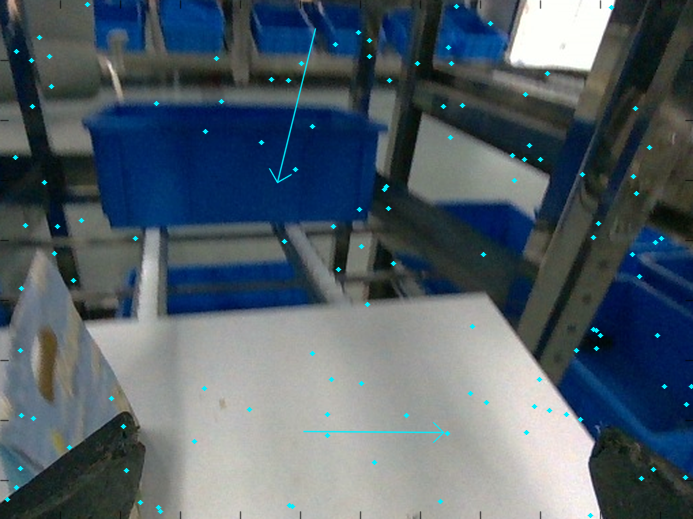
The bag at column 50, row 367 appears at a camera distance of 25 cm.
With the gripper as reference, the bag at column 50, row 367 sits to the left.
